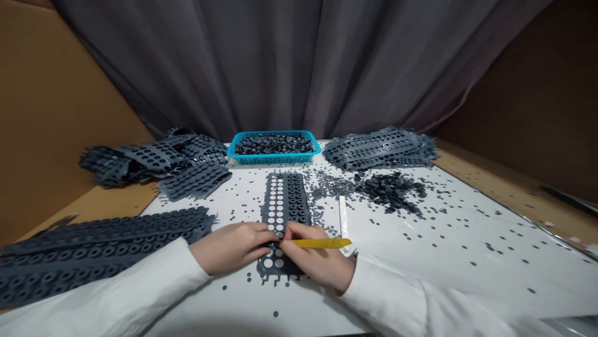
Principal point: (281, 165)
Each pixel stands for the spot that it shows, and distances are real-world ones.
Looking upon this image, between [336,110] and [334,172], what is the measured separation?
0.299 m

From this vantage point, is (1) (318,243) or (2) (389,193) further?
(2) (389,193)

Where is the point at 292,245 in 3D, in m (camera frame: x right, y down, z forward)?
(0.016, 0.150, 0.205)

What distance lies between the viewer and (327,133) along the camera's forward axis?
0.599 meters

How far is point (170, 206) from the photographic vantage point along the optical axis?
1.111 feet

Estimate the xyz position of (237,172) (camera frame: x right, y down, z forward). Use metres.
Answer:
(-0.129, 0.027, 0.435)

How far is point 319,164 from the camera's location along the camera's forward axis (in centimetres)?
46.6

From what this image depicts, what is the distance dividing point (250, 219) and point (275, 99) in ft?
1.523

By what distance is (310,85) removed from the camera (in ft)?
1.365

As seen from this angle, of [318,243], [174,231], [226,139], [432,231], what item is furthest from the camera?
[226,139]

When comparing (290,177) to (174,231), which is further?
(290,177)

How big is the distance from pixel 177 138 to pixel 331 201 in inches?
20.37

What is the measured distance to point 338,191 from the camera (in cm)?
36.5

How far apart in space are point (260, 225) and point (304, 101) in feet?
1.548

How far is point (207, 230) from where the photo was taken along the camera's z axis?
0.267 m

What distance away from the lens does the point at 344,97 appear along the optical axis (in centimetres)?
47.9

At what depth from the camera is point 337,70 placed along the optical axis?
396mm

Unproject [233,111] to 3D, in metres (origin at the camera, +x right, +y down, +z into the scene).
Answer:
(-0.169, -0.254, 0.517)

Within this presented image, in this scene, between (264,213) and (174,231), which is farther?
(264,213)

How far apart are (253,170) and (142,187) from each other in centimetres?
29.3

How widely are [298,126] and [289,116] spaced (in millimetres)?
58

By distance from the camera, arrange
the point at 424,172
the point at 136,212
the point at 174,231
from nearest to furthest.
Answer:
the point at 174,231, the point at 136,212, the point at 424,172

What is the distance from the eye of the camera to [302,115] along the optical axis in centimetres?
50.8
